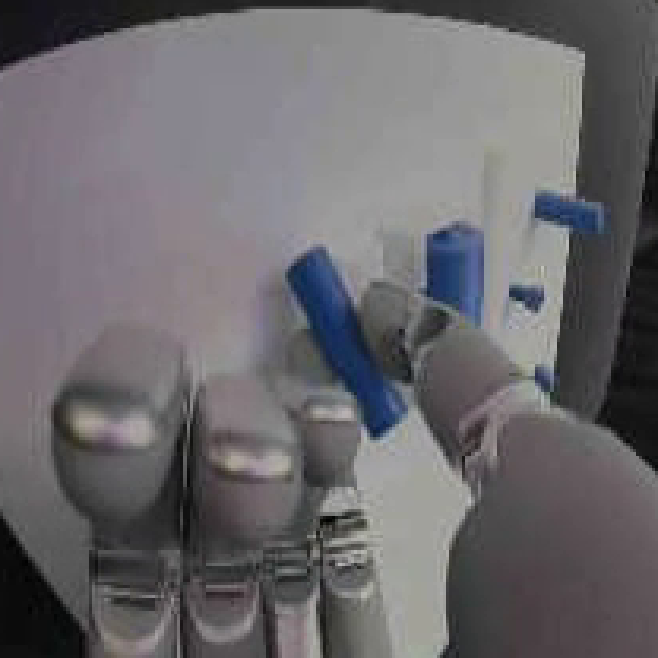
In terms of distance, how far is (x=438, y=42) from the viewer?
16.5 centimetres

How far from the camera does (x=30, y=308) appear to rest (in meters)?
0.090

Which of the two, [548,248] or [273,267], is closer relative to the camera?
[273,267]

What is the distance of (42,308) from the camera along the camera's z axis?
0.092m

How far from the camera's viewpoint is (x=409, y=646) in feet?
0.876

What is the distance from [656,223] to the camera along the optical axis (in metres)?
1.119

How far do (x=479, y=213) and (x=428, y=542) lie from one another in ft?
0.535

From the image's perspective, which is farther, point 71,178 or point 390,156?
point 390,156

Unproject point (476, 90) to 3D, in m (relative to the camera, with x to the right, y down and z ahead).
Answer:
(0.065, -0.093, 0.187)

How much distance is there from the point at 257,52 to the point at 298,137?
0.025 metres

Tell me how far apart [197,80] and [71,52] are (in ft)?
0.109

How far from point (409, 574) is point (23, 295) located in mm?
232

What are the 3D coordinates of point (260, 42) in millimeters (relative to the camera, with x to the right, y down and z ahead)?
(-21, -67, 118)

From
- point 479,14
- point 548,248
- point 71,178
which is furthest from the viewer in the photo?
point 548,248

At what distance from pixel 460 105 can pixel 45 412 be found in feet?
0.597

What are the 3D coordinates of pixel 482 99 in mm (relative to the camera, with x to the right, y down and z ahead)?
(70, -92, 192)

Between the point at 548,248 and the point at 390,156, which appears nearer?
the point at 390,156

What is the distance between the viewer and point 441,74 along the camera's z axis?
0.170m

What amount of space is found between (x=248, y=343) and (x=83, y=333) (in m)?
0.051

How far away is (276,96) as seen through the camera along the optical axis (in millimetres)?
125

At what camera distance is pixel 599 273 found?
0.449 m

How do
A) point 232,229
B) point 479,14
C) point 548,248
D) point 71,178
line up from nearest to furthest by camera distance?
1. point 71,178
2. point 232,229
3. point 479,14
4. point 548,248

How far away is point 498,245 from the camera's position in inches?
8.75
